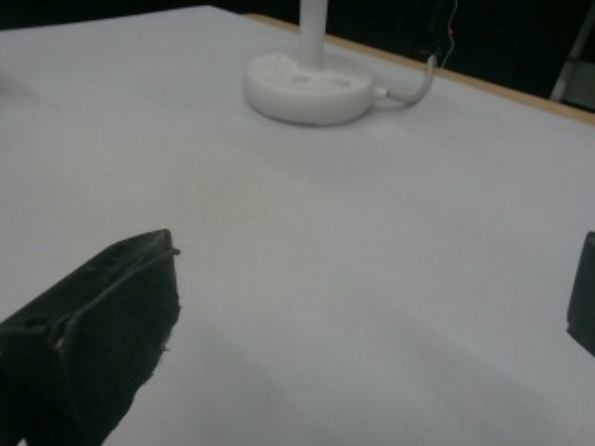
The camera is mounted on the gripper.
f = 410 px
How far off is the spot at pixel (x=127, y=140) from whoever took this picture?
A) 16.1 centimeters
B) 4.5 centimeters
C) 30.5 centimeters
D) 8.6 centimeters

C

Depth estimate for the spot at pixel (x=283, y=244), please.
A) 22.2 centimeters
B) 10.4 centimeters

A

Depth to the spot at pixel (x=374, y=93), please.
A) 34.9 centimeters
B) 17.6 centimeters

A

